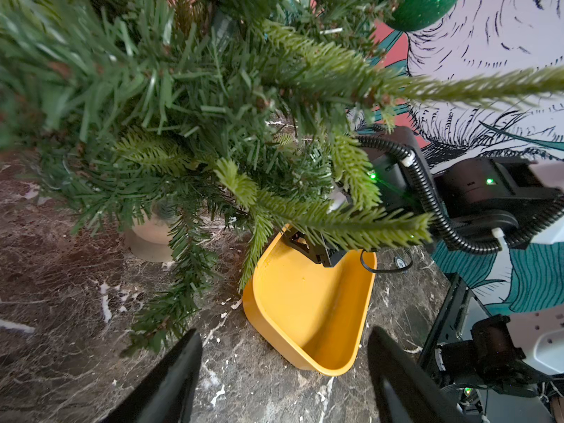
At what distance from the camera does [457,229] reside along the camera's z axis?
0.203 metres

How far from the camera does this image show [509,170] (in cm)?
21.2

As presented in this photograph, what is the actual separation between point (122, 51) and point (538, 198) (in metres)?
0.275

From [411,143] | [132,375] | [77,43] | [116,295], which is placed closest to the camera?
[77,43]

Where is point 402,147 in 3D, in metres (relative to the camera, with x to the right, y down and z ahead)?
(0.104, -0.052, 0.202)

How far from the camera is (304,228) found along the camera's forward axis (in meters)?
0.114

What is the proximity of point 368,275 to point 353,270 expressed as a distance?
0.040 meters

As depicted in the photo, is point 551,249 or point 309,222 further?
point 551,249

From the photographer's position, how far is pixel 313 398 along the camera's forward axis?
0.310m

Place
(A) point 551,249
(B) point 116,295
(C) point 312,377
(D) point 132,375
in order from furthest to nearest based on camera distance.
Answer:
(A) point 551,249 → (C) point 312,377 → (B) point 116,295 → (D) point 132,375

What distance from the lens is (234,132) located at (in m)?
0.098

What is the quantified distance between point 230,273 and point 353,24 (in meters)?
0.296

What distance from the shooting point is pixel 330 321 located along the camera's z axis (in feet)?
1.176

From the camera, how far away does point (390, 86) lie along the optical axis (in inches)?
3.26

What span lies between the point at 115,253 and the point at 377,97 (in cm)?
31.1

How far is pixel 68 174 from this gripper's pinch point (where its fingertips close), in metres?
0.120

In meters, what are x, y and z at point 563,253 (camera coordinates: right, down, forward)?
(0.619, 0.086, 0.517)

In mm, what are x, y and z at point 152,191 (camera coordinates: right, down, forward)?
(-77, -11, 142)

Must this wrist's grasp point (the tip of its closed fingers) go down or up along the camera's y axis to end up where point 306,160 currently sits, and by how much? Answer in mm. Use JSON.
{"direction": "up", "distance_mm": 72}

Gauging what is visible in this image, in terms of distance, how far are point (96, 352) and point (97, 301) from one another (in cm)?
4.5

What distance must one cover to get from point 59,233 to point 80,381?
143 mm

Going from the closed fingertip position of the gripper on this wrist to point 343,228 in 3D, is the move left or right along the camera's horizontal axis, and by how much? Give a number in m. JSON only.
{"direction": "right", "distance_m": 0.025}

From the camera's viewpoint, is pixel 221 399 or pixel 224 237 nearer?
pixel 221 399

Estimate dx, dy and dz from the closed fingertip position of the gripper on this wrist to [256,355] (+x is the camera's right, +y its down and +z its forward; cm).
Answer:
(-3.2, 12.1, 20.5)

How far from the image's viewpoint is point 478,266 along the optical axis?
63.7 cm

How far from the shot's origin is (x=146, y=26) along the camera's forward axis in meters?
0.074

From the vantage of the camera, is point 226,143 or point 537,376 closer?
point 226,143
